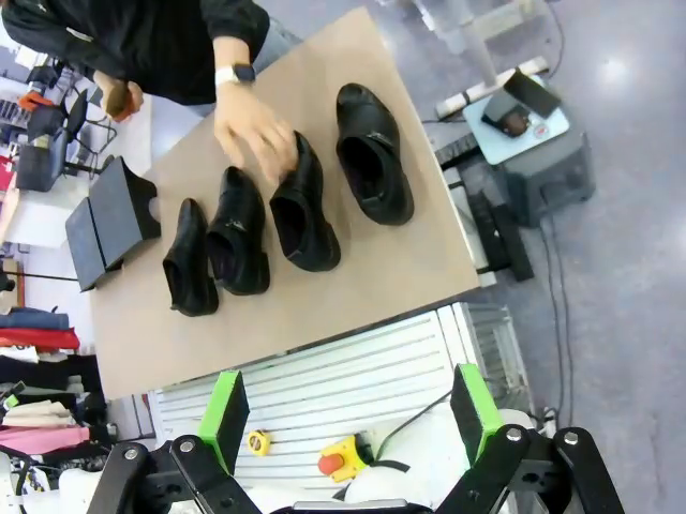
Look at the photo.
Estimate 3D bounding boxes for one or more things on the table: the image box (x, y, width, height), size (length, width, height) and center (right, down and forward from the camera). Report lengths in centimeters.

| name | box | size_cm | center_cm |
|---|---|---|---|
| black shoe | [337, 84, 77, 141] | [26.2, 8.3, 9.6] | [4.5, -17.4, 58.2] |
| black shoe | [270, 132, 71, 140] | [24.2, 8.0, 9.6] | [-6.9, -9.1, 64.1] |
| black shoe | [207, 166, 63, 130] | [26.5, 7.3, 9.2] | [-19.8, -6.0, 71.5] |

